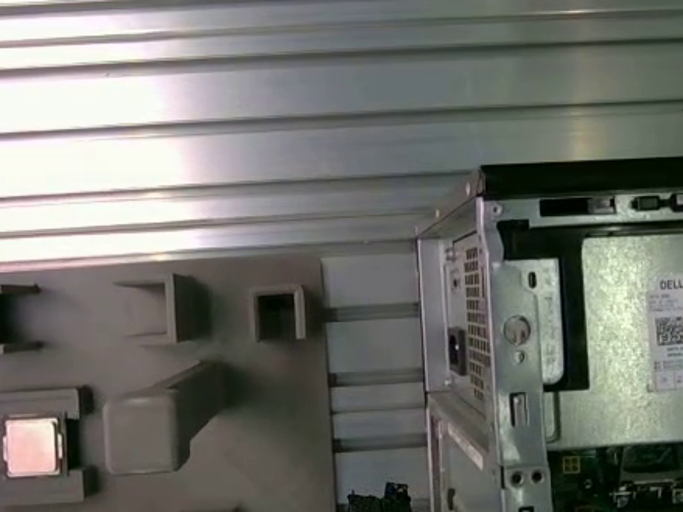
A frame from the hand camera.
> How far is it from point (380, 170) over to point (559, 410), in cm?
about 20.7 centimetres
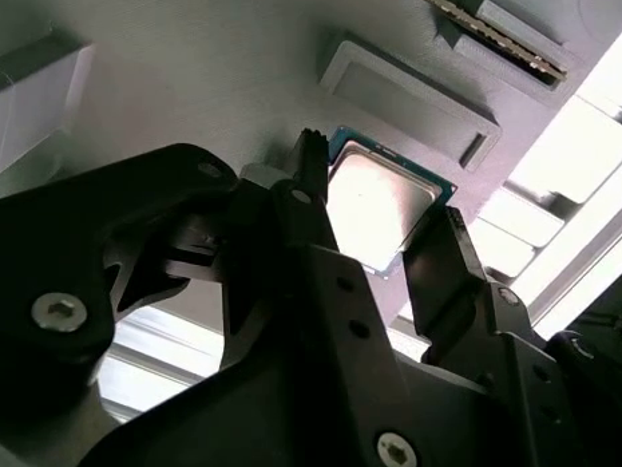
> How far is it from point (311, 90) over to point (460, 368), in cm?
about 10.4 centimetres
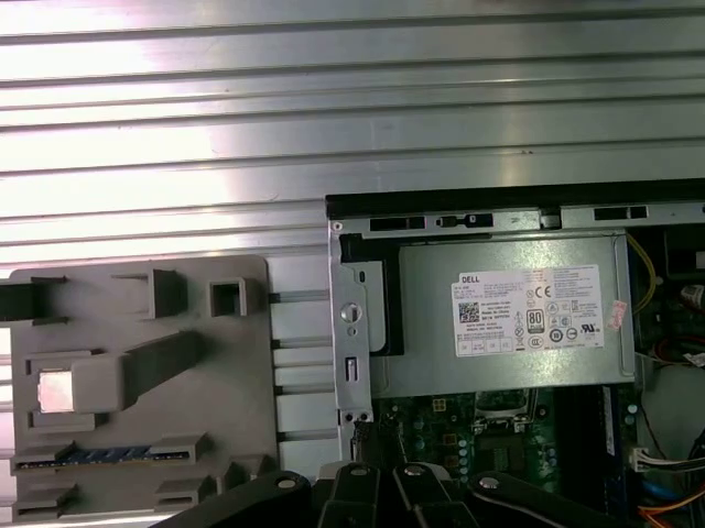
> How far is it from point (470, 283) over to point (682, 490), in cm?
about 27.6 centimetres
